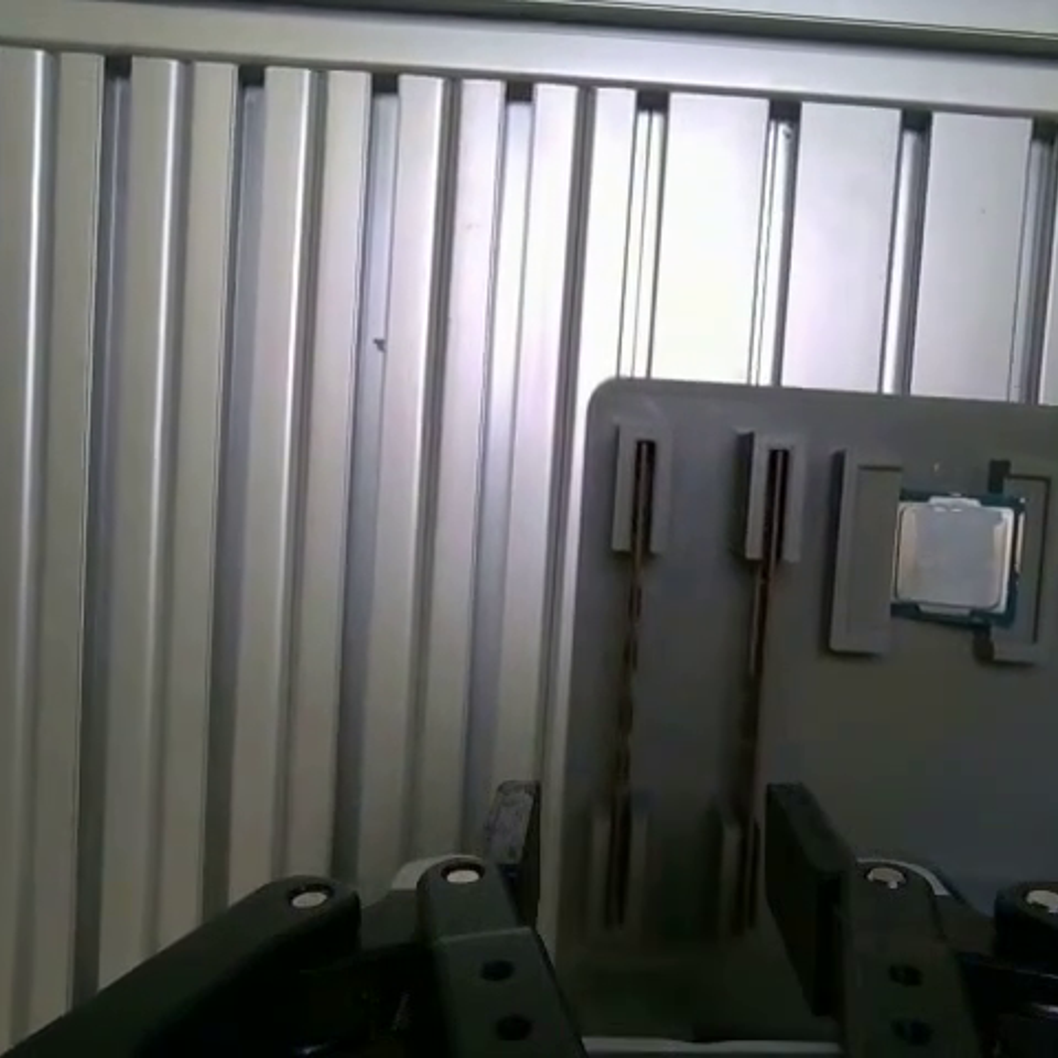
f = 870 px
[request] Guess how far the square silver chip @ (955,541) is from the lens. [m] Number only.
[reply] 0.244
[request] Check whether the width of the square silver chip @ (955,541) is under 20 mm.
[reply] No.
